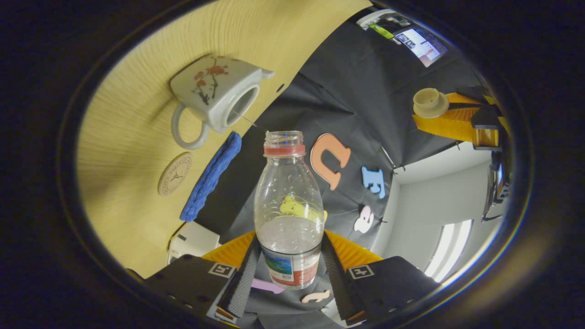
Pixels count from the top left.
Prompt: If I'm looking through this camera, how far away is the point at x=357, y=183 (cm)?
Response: It's about 101.7cm away.

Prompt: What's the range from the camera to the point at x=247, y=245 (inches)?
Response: The depth is 4.1in.

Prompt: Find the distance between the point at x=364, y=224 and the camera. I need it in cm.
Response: 98.7cm from the camera.

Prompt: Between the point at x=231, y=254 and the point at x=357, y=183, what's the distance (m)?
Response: roughly 1.071m

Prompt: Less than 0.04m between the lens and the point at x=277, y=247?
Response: no

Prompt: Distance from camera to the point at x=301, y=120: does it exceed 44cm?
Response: yes

